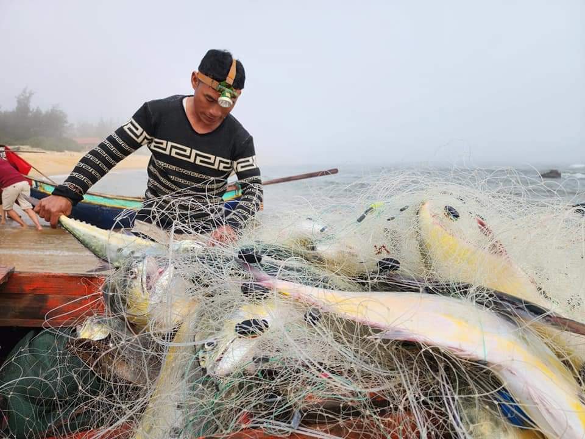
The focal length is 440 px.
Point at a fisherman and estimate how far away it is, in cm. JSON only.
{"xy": [180, 157], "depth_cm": 192.7}
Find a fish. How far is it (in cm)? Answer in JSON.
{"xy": [120, 243], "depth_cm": 137.3}
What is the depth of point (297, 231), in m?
1.435
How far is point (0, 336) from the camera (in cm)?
154.7
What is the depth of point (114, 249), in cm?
137.0
